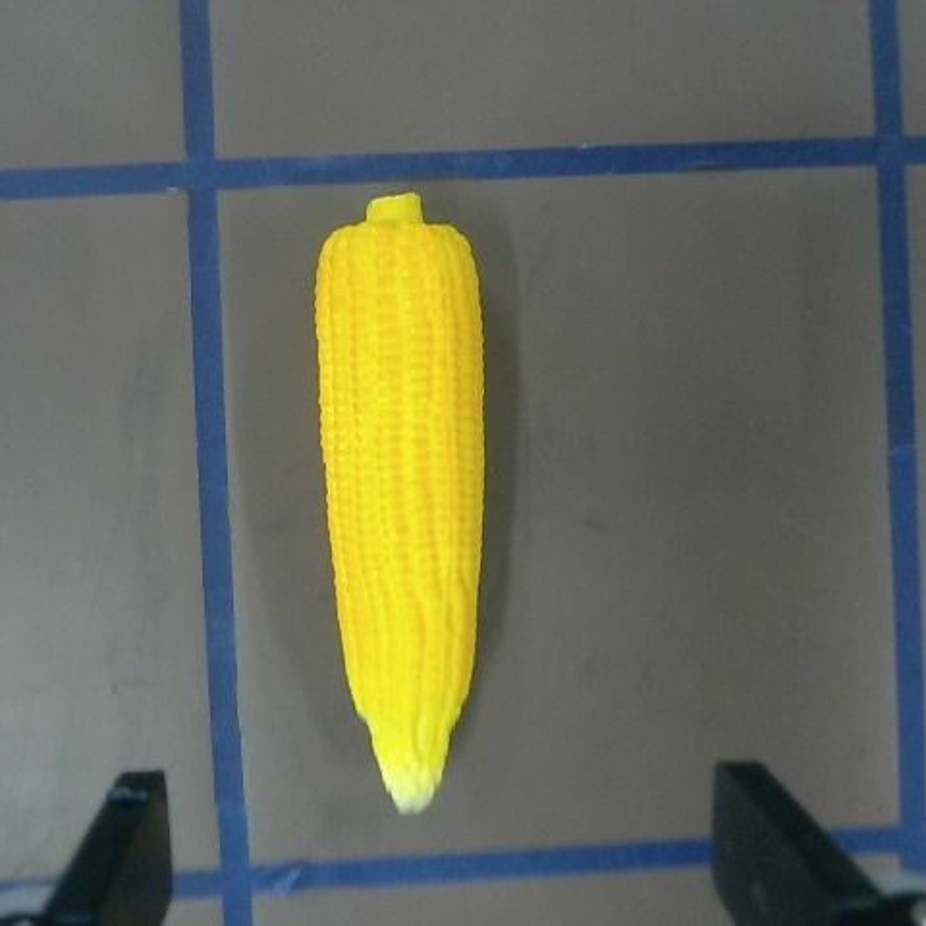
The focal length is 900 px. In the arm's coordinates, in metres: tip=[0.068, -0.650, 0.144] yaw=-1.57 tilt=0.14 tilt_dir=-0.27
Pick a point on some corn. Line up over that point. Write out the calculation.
Corn: at (400, 348)
Spot straight below the gripper: (399, 674)
Gap right in the picture ≈ 0.002 m
Gap up in the picture ≈ 0.095 m
Picture right, in the arm's axes = (cos(yaw), sin(yaw)) = (cos(-1.57), sin(-1.57)) = (0.001, -1.000)
Picture up, in the arm's axes = (-sin(yaw), cos(yaw)) = (1.000, 0.001)
Move = gap right · picture right + gap up · picture up = 0.002 · (0.001, -1.000) + 0.095 · (1.000, 0.001) = (0.095, -0.002) m
New position = tip + move = (0.068, -0.650) + (0.095, -0.002) = (0.163, -0.652) m
Length of the move = √(0.095² + (-0.002)²) = 0.095 m
Lined up before the move (within 0.02 m)? 0.095 ≥ 0.02, so no
